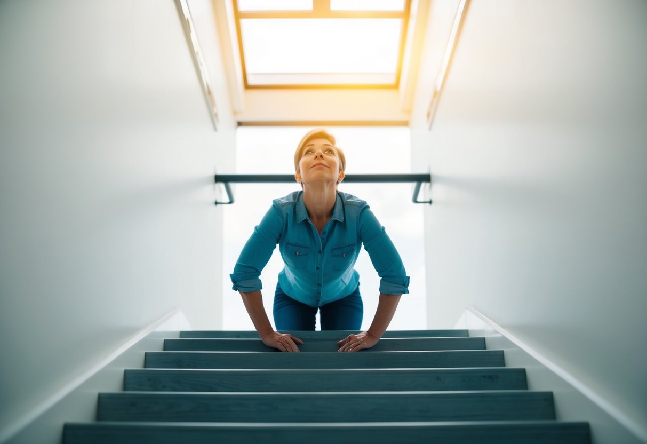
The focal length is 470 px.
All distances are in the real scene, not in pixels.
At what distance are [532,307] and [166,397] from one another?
133cm

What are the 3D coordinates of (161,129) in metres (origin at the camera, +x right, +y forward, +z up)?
(-0.82, 2.37, 0.47)

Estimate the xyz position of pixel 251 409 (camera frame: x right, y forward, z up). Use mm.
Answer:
(-215, 1401, -558)

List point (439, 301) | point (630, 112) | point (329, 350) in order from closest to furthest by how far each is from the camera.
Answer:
point (630, 112), point (329, 350), point (439, 301)

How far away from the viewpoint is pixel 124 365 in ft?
5.65

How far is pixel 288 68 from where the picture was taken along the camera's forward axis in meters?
5.24

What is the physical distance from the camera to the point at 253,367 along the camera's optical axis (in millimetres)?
1816

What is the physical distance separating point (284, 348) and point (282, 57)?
3992 millimetres

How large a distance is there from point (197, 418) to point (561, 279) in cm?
123

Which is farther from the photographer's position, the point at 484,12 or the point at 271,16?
the point at 271,16

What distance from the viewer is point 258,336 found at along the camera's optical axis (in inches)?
91.1

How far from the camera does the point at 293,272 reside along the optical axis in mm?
2152

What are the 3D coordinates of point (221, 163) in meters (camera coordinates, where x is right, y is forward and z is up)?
(-0.94, 4.35, 0.54)

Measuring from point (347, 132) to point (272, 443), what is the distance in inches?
180

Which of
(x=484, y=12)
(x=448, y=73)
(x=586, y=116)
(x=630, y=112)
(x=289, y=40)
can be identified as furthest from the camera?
(x=289, y=40)

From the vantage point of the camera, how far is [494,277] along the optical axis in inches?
89.8

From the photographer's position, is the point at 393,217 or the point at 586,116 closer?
the point at 586,116

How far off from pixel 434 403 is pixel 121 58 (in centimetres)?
169

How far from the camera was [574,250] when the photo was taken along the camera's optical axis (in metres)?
1.45

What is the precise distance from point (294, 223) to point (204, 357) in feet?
2.13

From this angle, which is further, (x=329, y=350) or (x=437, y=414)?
(x=329, y=350)

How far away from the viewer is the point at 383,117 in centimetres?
533

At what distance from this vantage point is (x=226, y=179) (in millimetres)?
4008
